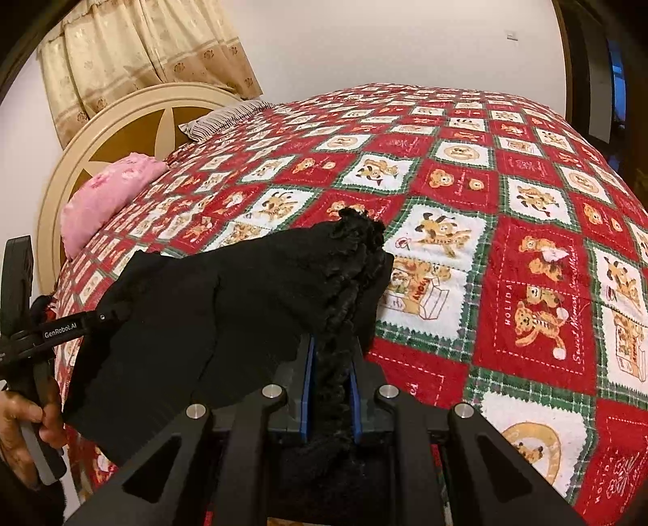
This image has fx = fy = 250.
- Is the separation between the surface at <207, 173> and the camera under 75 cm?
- yes
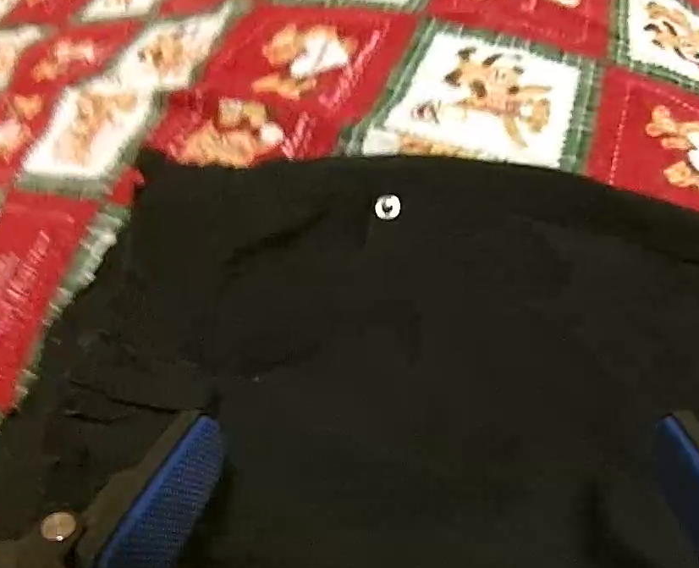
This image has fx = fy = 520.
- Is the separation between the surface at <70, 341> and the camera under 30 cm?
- yes
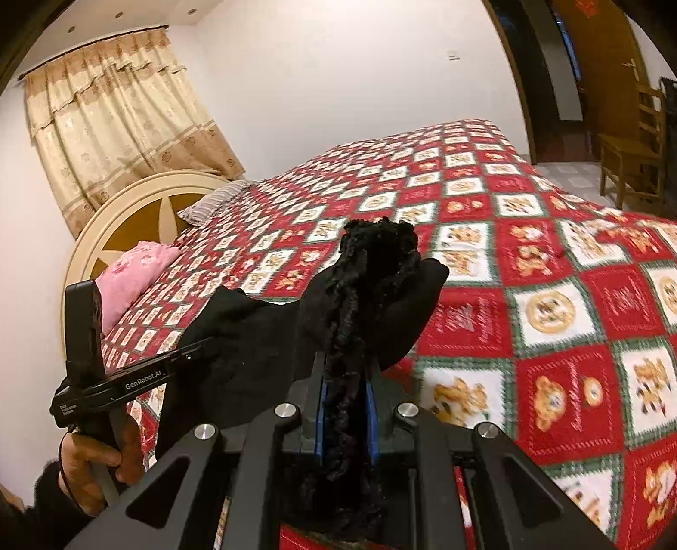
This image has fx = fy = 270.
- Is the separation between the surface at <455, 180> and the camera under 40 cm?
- no
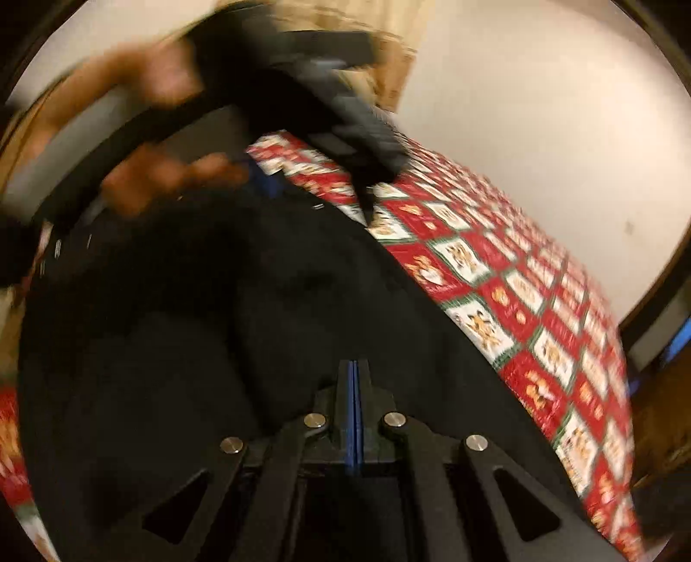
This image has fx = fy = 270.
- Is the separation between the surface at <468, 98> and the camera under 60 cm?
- no
